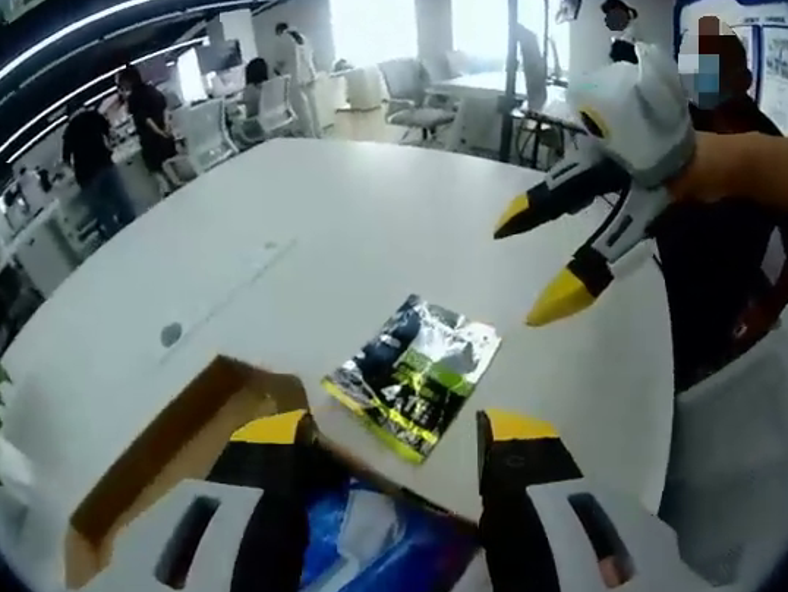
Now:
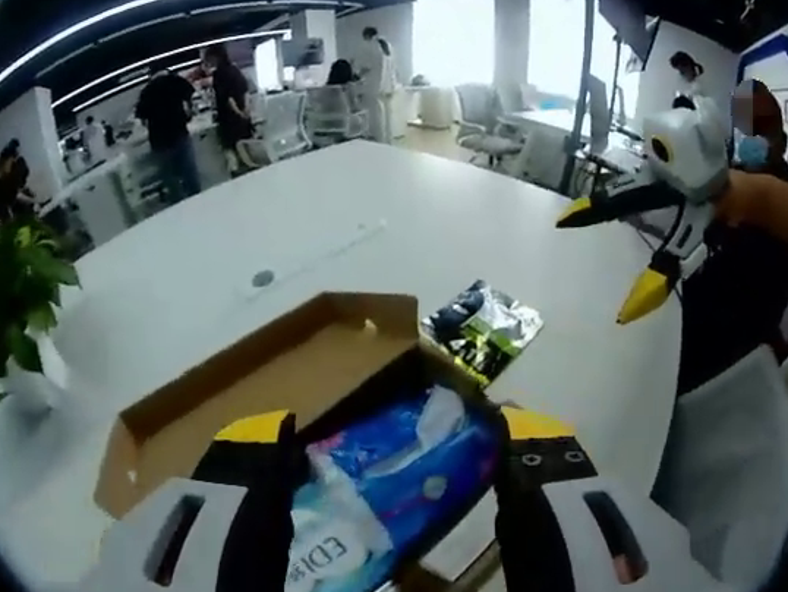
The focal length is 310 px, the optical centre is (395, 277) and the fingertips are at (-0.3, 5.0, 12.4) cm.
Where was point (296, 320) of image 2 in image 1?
[200, 390]
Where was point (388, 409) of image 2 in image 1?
[314, 504]
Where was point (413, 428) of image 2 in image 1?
[335, 545]
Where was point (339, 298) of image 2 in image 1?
[233, 362]
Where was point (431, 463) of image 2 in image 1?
[362, 590]
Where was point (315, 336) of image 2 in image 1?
[223, 408]
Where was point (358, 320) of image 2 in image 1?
[258, 388]
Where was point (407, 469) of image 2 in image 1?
out of view
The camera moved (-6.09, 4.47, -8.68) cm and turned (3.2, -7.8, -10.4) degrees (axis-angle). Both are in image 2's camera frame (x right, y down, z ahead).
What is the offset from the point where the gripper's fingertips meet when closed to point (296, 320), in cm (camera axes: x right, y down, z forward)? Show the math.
Match in image 1: (200, 390)
Lens distortion: too large to triangulate
Depth by eye ≈ 34.4 cm
Right of the camera ≈ -11.4 cm
Down from the camera ≈ 5.0 cm
Offset = (right, down, depth) - fingertips = (-11.4, 5.0, 34.4) - (-0.3, 5.0, 12.4) = (-11.1, 0.0, 22.0) cm
Is that point where the fingertips would close? no
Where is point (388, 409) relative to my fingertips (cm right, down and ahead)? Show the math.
Match in image 1: (314, 504)
Lens distortion: too large to triangulate
Depth by eye ≈ 23.1 cm
Right of the camera ≈ -0.5 cm
Down from the camera ≈ 10.5 cm
Offset = (right, down, depth) - fingertips = (-0.5, 10.5, 23.1) - (-0.3, 5.0, 12.4) = (-0.2, 5.5, 10.7) cm
Is that point where the fingertips would close? no
